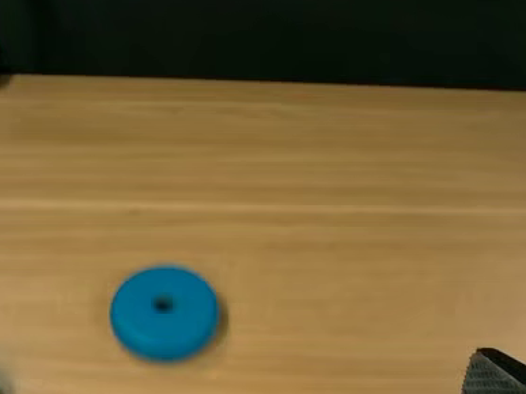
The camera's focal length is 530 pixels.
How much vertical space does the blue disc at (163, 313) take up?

2.0 cm

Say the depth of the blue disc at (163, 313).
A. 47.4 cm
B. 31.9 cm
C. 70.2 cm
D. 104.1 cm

B. 31.9 cm

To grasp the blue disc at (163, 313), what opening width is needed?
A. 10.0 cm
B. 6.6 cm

B. 6.6 cm

